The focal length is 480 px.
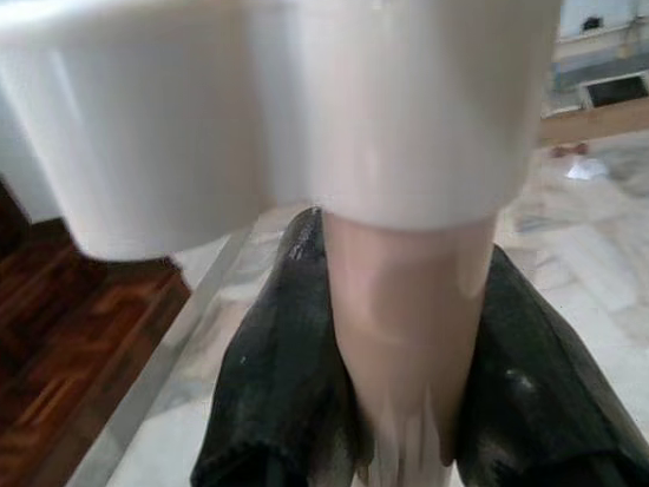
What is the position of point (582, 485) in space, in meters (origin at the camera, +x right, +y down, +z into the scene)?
(0.038, 0.036, 0.069)

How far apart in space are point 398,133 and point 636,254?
1208 mm

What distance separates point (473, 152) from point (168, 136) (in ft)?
0.133

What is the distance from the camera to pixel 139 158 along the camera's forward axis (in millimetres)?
62

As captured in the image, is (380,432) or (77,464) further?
(77,464)

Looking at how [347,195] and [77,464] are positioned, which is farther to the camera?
[77,464]

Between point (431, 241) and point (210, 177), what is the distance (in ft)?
0.108

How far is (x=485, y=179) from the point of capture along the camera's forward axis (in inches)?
2.59

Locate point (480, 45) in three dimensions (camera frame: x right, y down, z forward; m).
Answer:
(0.019, -0.024, 0.056)

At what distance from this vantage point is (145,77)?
0.191ft

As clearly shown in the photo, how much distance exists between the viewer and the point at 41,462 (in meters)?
0.860

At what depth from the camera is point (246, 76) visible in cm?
6.3

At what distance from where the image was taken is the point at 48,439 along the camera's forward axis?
892mm

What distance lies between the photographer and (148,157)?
0.062 metres

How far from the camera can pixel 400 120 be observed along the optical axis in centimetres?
6.1

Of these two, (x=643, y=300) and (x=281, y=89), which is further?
(x=643, y=300)

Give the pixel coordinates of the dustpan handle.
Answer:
(411, 323)
